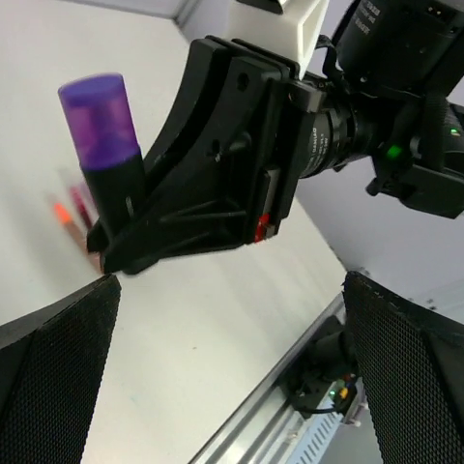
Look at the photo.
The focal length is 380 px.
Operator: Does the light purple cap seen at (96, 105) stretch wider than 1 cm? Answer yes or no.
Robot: yes
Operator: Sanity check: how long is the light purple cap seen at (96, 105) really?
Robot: Looks like 3.4 cm.
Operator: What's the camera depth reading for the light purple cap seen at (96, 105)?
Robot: About 13.7 cm from the camera.
